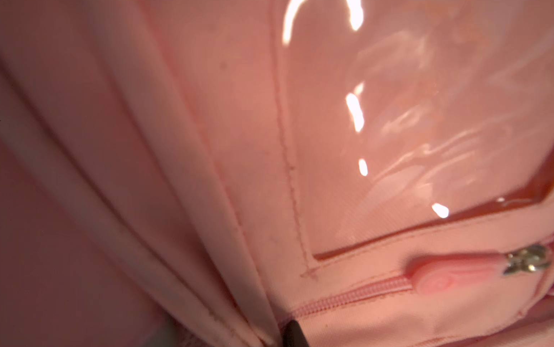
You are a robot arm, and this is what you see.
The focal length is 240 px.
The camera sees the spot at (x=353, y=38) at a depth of 0.055m.
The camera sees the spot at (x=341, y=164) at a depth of 0.066m.
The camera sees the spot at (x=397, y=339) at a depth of 0.115m.
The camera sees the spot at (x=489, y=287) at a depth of 0.107m.
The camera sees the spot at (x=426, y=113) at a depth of 0.065m.
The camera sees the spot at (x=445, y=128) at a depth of 0.068m.
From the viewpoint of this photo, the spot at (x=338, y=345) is 0.110m away.
